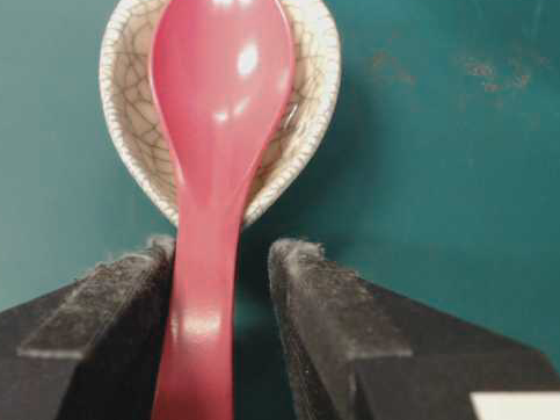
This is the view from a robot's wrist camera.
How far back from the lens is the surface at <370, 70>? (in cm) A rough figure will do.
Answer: The camera is 24 cm from the surface at <370, 70>.
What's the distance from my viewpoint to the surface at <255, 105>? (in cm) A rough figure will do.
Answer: Estimated at 19 cm.
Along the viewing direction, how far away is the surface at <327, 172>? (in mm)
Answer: Estimated at 214 mm.
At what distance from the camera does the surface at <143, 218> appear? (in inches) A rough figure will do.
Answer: Depth: 8 in.
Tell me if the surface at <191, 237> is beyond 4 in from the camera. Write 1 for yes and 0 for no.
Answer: 1
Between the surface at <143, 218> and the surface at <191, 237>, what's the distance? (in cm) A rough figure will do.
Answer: About 3 cm apart.
